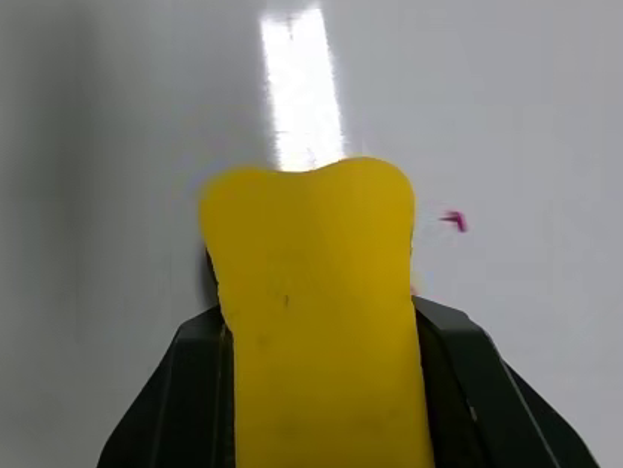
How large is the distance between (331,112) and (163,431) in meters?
0.073

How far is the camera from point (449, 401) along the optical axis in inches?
2.92

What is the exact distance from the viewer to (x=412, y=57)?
0.121m

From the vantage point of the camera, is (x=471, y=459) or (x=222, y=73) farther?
(x=222, y=73)

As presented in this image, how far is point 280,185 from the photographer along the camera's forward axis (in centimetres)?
9.3

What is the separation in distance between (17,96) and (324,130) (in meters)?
0.059

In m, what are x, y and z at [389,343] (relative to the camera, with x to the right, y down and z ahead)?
(0.011, 0.015, 0.081)

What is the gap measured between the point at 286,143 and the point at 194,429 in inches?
2.57

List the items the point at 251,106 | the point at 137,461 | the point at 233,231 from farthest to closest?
1. the point at 251,106
2. the point at 233,231
3. the point at 137,461

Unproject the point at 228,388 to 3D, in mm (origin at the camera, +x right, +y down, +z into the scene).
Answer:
(-10, 20, 73)

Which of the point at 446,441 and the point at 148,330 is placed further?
the point at 148,330

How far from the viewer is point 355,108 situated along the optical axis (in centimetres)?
11.8

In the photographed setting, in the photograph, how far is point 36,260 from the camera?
104 mm

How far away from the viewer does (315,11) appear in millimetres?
121

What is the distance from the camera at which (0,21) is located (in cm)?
11.1

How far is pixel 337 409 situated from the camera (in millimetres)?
76

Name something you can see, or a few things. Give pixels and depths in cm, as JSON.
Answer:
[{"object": "yellow eraser", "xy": [324, 389], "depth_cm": 7.7}]
